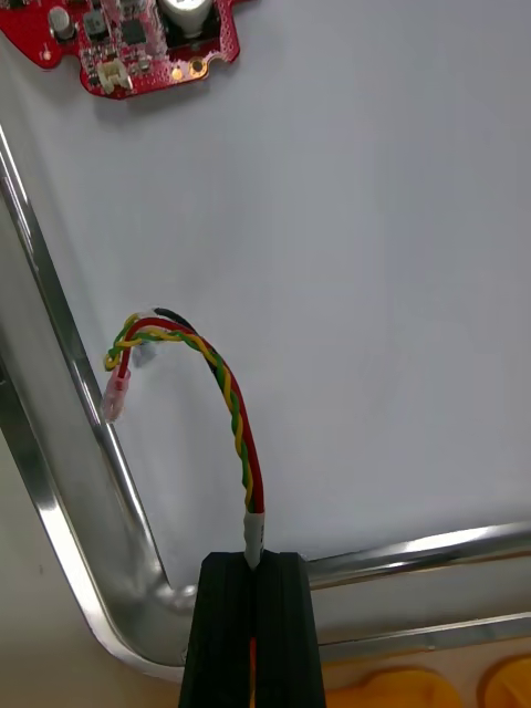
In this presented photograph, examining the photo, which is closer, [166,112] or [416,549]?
[166,112]

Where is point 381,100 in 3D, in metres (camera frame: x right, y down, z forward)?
(0.041, -0.084, 0.143)

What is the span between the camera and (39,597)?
212mm

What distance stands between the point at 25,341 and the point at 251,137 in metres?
0.106

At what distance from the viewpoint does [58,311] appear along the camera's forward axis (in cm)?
16.5

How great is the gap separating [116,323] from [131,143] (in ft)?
0.212

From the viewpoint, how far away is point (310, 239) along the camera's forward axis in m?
0.156

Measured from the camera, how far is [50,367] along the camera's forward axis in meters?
0.161

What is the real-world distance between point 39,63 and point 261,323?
4.28 inches

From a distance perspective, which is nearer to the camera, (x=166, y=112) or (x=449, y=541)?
(x=166, y=112)

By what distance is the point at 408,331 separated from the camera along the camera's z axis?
0.163 m

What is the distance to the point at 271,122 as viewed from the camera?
147mm

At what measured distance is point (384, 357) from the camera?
0.546ft

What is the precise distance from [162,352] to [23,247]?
0.062 metres

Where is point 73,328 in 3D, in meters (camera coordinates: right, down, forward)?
(-0.071, -0.010, 0.169)

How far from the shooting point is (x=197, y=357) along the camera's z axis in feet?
0.557

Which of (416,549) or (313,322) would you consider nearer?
(313,322)

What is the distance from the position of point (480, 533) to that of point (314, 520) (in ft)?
0.231

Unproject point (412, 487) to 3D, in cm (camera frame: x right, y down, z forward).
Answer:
(6.5, 5.5, 18.0)

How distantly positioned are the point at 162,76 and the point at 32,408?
4.66 inches

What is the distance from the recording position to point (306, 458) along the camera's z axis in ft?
0.588
